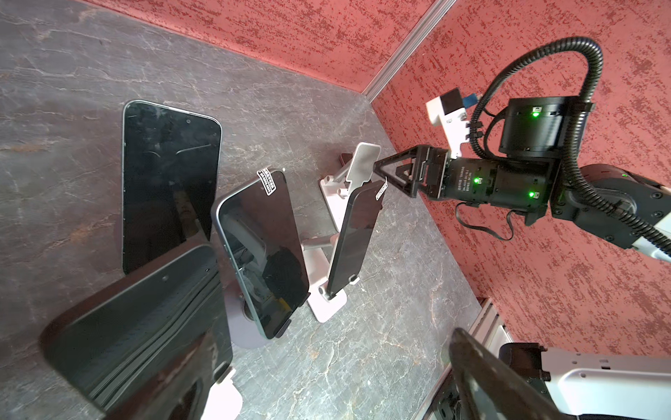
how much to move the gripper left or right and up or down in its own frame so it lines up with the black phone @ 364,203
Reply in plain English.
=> The in-plane displacement from the gripper axis to the black phone @ 364,203 amounts to 3.9cm right and 2.8cm down.
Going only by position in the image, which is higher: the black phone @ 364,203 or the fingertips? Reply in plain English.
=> The black phone @ 364,203 is higher in the image.
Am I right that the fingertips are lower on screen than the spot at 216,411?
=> No.
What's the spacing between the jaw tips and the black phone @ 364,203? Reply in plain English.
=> The Euclidean distance from the gripper fingertips to the black phone @ 364,203 is 18.7cm.
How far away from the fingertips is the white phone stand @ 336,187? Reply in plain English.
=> The white phone stand @ 336,187 lies roughly 40.9cm from the fingertips.
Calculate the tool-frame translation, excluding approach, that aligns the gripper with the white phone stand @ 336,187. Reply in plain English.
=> The alignment correction needed for the white phone stand @ 336,187 in the tool frame is 1.3cm right and 9.7cm down.
